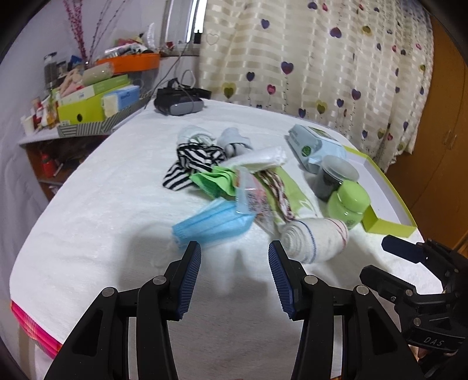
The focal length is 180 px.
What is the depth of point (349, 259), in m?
0.193
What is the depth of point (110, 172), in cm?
24.4
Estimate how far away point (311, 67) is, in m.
0.586
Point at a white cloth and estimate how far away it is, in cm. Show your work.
Location: (257, 160)
Opposite edges: (251, 151), (256, 171)
Size in pixels = √((256 − 251)² + (171 − 151)²) = 21 px
Actual size ≈ 2.7 cm
Distance from the camera = focal length × actual size / size in pixels = 180 × 2.7 / 21 = 23.1 cm
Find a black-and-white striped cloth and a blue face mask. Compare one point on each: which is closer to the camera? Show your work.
Black-and-white striped cloth: pixel (195, 157), depth ≈ 22.0 cm
Blue face mask: pixel (218, 222), depth ≈ 17.1 cm
Comparison: 17.1 < 22.0
Answer: blue face mask
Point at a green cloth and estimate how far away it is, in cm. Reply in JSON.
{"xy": [218, 181], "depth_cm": 18.5}
